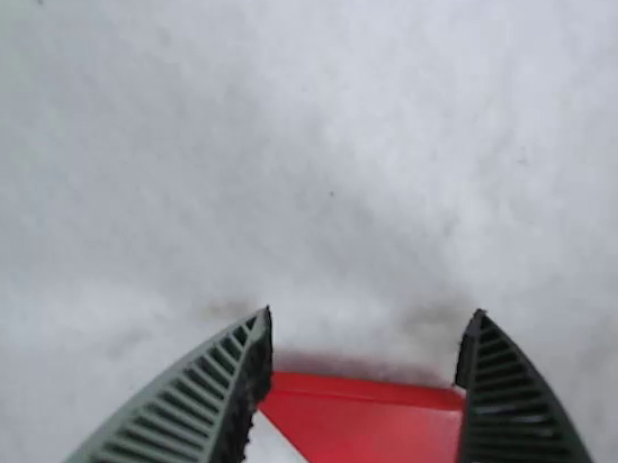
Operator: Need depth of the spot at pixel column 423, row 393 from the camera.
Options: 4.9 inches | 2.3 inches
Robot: 4.9 inches
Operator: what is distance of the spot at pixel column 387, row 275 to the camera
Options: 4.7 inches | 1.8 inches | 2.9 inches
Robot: 4.7 inches
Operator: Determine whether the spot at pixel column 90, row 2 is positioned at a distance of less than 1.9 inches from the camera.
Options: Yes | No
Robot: No
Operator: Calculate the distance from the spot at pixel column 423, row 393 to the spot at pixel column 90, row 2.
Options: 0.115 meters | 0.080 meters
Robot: 0.115 meters
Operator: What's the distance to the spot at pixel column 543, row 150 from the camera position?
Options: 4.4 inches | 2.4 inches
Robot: 4.4 inches
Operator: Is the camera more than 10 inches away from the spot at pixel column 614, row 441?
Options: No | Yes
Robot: No
